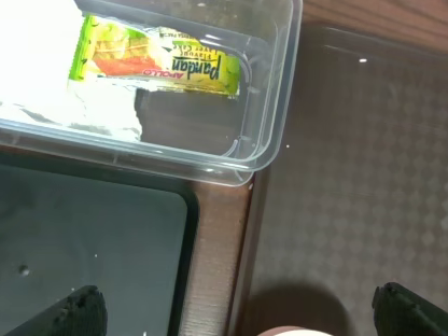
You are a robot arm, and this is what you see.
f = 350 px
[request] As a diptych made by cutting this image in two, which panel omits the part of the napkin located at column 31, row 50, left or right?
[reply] right
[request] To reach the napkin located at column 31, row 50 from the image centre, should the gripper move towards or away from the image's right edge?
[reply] away from
